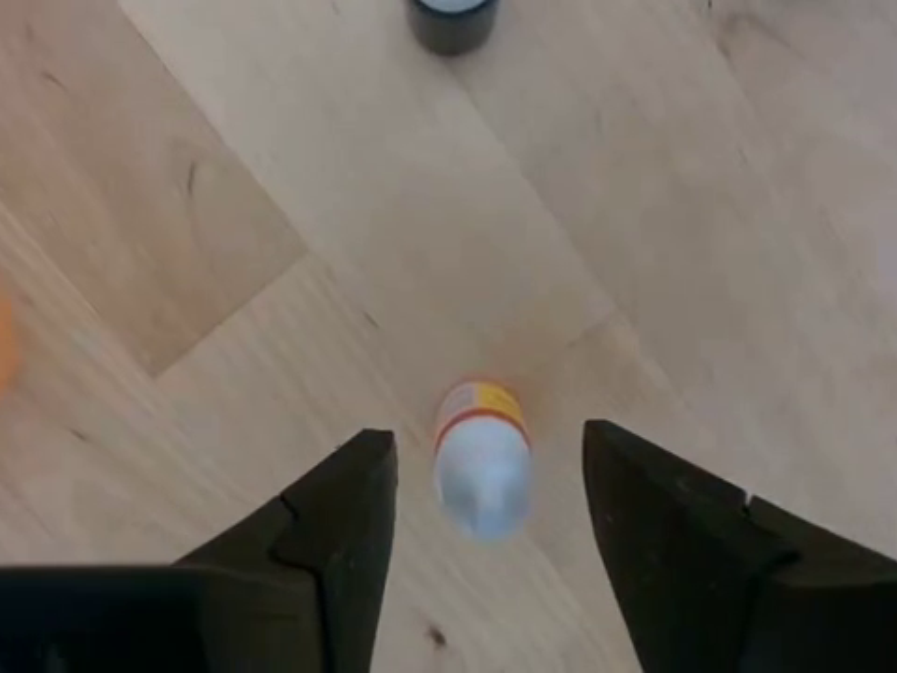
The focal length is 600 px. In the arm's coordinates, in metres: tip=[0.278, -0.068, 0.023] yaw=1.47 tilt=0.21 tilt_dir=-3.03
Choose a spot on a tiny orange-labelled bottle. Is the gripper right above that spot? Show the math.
Tiny orange-labelled bottle: pixel (483, 455)
Where the gripper would land: (491, 442)
Offset right in the image: about -0.002 m
Offset up in the image: about 0.000 m
Image right, in the arm's axes = (cos(yaw), sin(yaw)) = (cos(1.47), sin(1.47)) = (0.101, 0.995)
Image up, in the arm's axes = (-sin(yaw), cos(yaw)) = (-0.995, 0.101)
Move = offset right * image right + offset up * image up = -0.002 * (0.101, 0.995) + 0.000 * (-0.995, 0.101) = (0.000, -0.002) m
Target = tip + move = (0.278, -0.068) + (0.000, -0.002) = (0.278, -0.070) m
Length of the move = sqrt(0.000^2 + (-0.002)^2) = 0.002 m
Lined up (within 0.02 m)? 0.002 < 0.02, so yes
